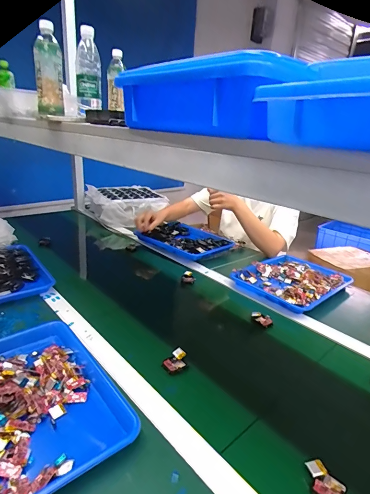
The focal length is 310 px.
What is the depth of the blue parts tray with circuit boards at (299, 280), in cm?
96.9
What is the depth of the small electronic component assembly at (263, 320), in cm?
76.8
